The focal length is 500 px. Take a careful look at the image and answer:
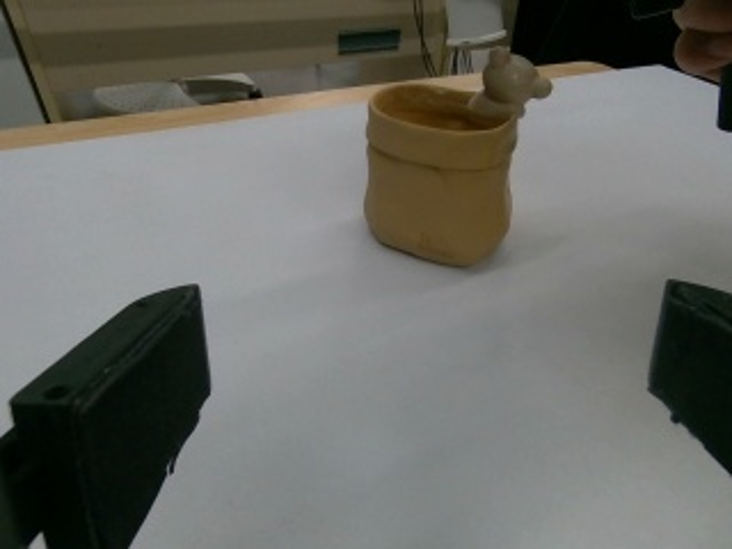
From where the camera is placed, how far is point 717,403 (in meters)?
0.074

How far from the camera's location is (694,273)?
0.279 metres

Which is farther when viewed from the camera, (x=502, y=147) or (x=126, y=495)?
(x=502, y=147)

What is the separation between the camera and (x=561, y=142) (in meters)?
0.412

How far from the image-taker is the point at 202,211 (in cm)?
30.7

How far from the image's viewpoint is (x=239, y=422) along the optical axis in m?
0.192

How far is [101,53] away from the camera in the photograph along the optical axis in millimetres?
1232

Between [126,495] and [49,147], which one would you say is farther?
[49,147]

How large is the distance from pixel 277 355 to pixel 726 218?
0.312 m

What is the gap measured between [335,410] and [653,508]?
0.391 feet

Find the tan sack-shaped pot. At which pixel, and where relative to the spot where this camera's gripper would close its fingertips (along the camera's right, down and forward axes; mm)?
[440,172], offset (24, -56, 126)

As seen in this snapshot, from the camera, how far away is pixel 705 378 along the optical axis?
76 mm

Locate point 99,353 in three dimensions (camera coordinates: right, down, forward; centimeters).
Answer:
(-3.6, 1.1, 6.8)

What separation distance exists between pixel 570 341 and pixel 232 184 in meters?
0.233

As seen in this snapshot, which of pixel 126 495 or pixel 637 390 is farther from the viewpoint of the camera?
pixel 637 390

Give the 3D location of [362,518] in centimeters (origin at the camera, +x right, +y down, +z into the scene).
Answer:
(-0.1, 8.1, 16.5)

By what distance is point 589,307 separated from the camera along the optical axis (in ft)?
0.828

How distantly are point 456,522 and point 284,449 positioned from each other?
0.215ft
